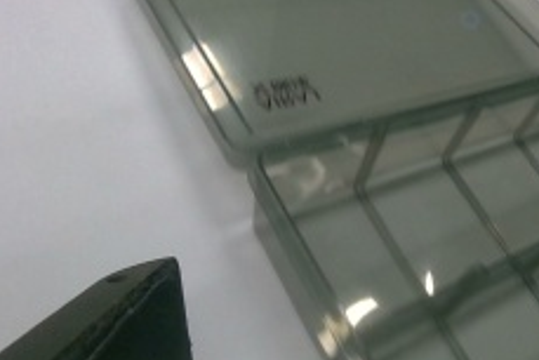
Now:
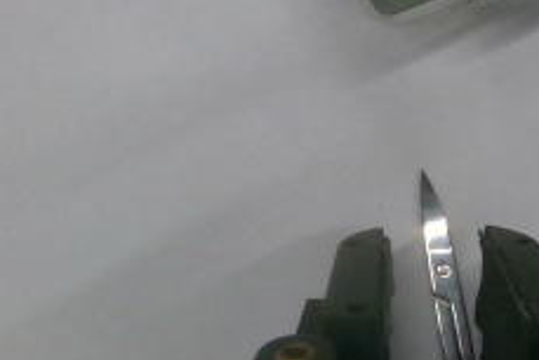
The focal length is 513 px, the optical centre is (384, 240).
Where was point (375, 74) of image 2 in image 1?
out of view
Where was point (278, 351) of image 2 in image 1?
on the gripper
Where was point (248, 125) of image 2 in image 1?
out of view
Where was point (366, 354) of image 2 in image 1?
on the gripper
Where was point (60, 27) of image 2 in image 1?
out of view
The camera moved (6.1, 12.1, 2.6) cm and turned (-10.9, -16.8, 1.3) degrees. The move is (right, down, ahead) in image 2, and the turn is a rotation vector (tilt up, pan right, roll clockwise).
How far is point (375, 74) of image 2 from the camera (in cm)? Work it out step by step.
Same point in image 1: out of view, so can't triangulate
Estimated depth ≈ 13.1 cm
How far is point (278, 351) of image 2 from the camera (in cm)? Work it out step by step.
Same point in image 1: it moves with the camera, so can't triangulate
Estimated depth ≈ 7.0 cm
